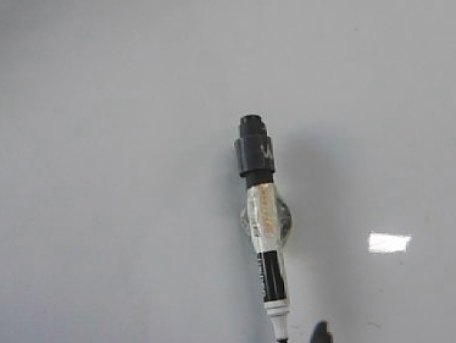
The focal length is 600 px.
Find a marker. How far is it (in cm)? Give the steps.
Position in the image: (265, 208)
Opposite edges: (246, 117), (288, 311)
Span in pixels = sqrt((288 - 246)^2 + (311 - 117)^2) = 198 px
Real span ≈ 11.4 cm
Distance = focal length * real span / span in pixels = 600 * 11.4 / 198 = 34.5 cm
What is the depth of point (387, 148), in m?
0.37
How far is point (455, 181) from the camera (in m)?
0.36
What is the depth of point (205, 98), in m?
0.37
